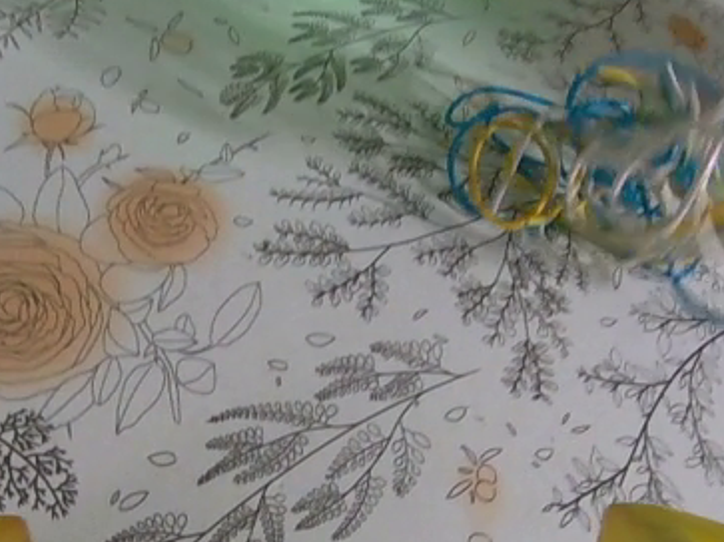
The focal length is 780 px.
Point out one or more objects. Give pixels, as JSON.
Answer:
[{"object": "cables", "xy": [645, 178]}]

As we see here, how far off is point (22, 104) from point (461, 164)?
12.5cm

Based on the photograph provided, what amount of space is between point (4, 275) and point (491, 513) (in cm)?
12.0

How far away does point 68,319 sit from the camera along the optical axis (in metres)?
0.164

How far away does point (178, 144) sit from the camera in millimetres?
202

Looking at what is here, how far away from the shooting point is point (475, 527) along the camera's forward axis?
0.567 ft

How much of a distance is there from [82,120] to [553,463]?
14.5 cm

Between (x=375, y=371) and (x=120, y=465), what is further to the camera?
(x=375, y=371)

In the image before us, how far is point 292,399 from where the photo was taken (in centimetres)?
17.3

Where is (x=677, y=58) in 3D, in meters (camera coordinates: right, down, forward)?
(0.124, -0.084, 0.317)

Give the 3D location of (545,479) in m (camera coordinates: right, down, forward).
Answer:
(0.043, 0.049, 0.186)

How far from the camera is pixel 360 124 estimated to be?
0.231 metres

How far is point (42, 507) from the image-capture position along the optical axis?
0.466ft

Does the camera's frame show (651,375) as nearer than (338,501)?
No

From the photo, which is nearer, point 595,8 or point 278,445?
point 278,445

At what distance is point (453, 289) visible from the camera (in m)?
0.208

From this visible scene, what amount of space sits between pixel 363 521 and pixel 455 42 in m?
0.173

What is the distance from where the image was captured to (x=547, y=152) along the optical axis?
22.9cm
